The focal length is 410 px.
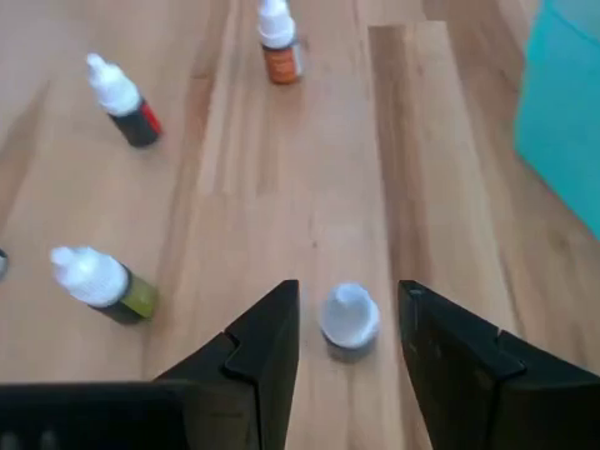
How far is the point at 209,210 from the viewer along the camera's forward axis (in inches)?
7.40

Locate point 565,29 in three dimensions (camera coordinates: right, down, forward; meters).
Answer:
(0.085, -0.063, 0.127)

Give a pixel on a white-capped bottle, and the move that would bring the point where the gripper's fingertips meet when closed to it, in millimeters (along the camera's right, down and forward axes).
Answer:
(348, 316), offset (1, 10, 19)

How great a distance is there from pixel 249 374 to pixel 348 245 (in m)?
0.11

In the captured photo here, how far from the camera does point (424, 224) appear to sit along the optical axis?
0.17 metres

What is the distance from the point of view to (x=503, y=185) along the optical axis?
17.4 centimetres

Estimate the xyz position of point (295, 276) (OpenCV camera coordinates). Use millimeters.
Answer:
(-2, 21, 166)

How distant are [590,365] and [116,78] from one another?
222mm

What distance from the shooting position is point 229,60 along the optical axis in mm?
238

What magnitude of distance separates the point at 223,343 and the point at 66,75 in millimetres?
249

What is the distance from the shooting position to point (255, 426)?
61 mm

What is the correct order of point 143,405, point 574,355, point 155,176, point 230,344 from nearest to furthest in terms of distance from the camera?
point 143,405 → point 230,344 → point 574,355 → point 155,176

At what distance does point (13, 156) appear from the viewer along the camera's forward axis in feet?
0.73

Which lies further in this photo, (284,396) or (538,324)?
(538,324)

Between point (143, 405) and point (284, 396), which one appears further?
point (284, 396)

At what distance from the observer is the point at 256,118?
21.3cm

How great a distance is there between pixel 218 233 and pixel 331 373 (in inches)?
3.06

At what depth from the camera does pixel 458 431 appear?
7.0 centimetres
